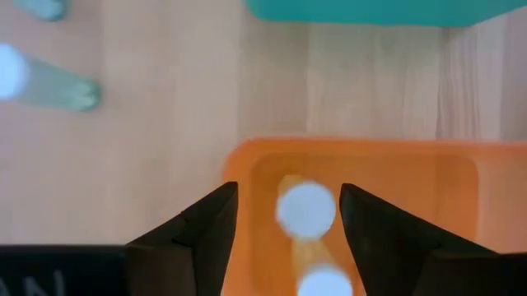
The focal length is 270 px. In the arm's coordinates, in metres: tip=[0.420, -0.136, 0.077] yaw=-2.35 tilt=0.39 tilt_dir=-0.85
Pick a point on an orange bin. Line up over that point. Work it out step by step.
Orange bin: at (248, 164)
Spot straight below the gripper: (286, 192)
Gap right in the image ≈ -0.020 m
Gap up in the image ≈ 0.012 m
Image right, in the arm's axes = (cos(yaw), sin(yaw)) = (cos(-2.35), sin(-2.35)) = (-0.703, -0.711)
Image up, in the arm's axes = (-sin(yaw), cos(yaw)) = (0.711, -0.703)
Move = gap right × image right + gap up × image up = -0.020 × (-0.703, -0.711) + 0.012 × (0.711, -0.703) = (0.023, 0.006) m
Goal = tip + move = (0.420, -0.136) + (0.023, 0.006) = (0.443, -0.130) m
Length of the move = √(0.023² + 0.006²) = 0.024 m
Lined up to begin with (within 0.02 m)? 0.024 ≥ 0.02, so no
